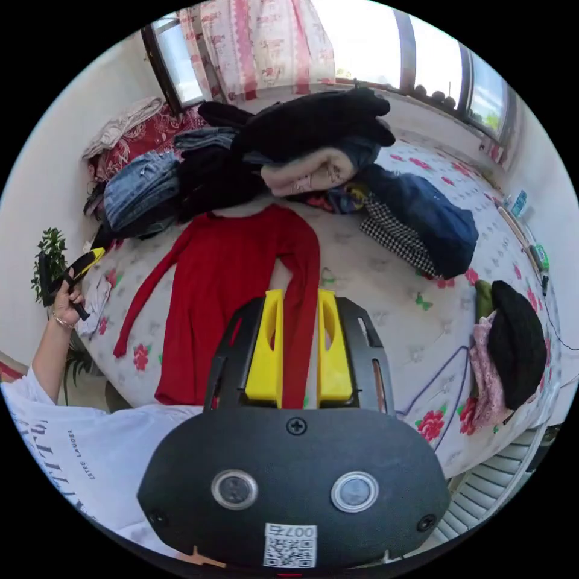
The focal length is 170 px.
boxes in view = No
depth reading for the point at (x=332, y=178) (m) = 0.36
